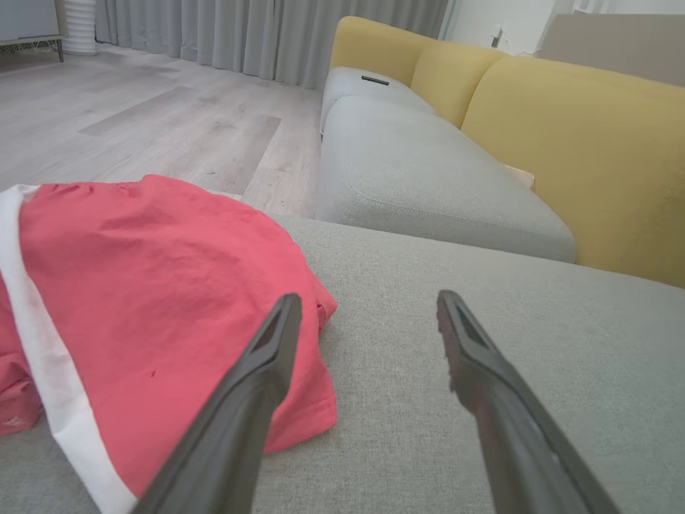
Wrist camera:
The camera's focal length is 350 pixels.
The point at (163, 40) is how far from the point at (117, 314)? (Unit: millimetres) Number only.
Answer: 3984
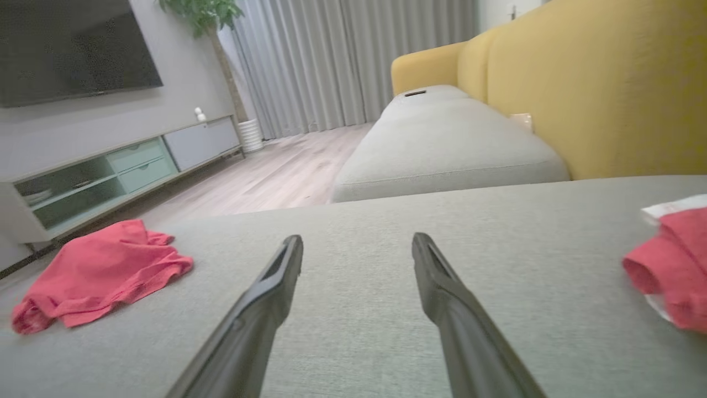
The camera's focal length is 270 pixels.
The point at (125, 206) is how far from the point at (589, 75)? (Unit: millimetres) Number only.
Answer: 3066
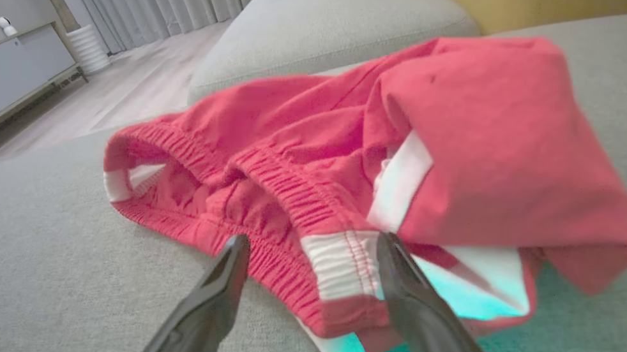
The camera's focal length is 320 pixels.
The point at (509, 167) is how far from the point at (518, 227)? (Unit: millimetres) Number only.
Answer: 18
